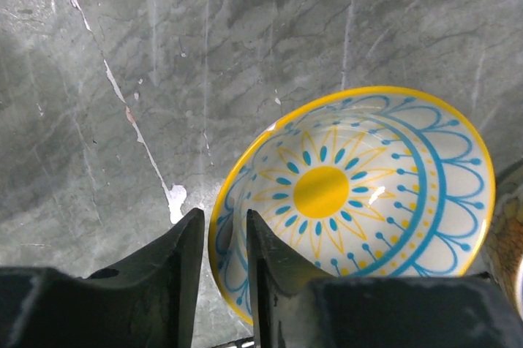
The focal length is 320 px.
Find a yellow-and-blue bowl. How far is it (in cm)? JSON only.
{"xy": [323, 191], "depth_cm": 17.2}
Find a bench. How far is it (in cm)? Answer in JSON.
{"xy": [74, 110], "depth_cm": 18.6}
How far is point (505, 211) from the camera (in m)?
0.163
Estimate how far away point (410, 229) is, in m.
0.160
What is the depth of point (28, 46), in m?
0.174
